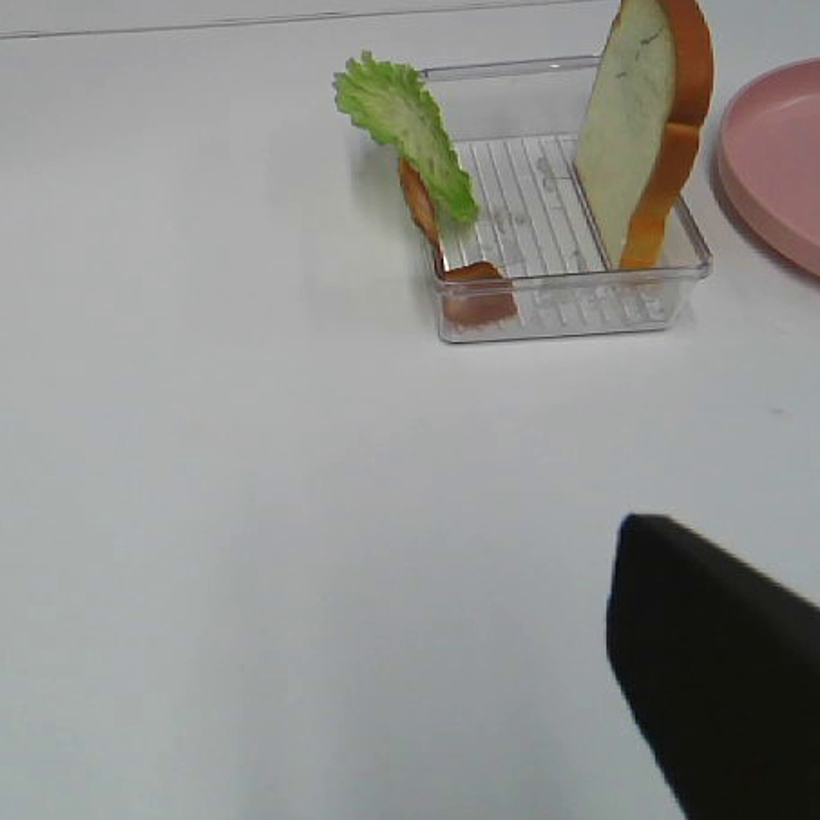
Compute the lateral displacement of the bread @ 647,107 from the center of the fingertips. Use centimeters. Roughly 18.2 cm to the right.
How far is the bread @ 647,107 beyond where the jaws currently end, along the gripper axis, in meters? 0.349 m from the fingertips.
